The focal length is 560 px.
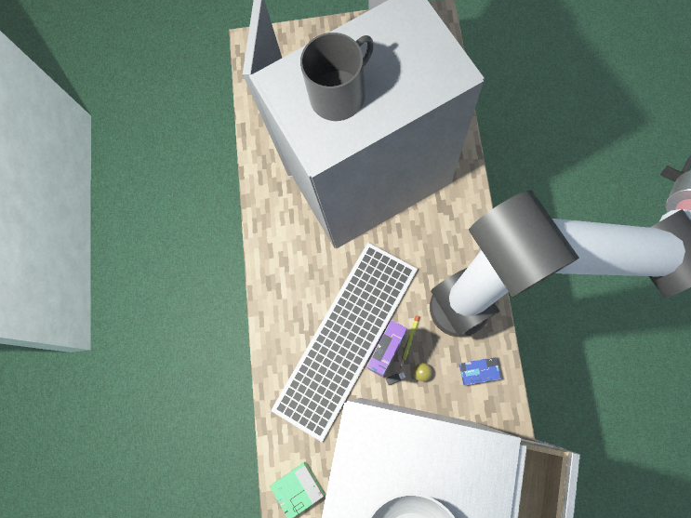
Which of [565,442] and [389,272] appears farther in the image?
[565,442]

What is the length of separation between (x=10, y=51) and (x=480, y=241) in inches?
63.46

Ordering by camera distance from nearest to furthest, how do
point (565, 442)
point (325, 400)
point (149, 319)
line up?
point (325, 400) < point (565, 442) < point (149, 319)

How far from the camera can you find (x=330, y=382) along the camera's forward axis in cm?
123.0

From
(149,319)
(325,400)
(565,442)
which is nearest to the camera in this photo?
(325,400)

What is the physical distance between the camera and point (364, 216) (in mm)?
1198

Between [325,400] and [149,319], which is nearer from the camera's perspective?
[325,400]

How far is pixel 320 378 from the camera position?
1231mm

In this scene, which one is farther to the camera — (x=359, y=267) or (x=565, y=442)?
(x=565, y=442)

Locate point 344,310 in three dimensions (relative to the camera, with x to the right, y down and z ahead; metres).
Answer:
(-0.002, 0.115, 1.262)

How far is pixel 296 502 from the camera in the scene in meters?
1.166

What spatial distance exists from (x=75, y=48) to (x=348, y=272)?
1662mm

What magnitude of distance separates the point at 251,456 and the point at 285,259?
32.53 inches

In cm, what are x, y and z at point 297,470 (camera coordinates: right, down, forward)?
(-10.1, 44.3, 118.0)

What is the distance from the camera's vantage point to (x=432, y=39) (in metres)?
0.914

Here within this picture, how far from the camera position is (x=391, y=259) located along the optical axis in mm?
1281

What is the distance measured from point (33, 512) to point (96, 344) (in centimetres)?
56.2

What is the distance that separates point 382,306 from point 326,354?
0.164 m

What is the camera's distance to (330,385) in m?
1.226

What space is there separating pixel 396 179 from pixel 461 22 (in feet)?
4.305

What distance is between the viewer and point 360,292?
1.269m

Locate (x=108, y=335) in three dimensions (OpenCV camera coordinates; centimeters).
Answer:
(-82.2, 26.5, 194.2)

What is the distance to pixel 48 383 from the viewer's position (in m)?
1.918
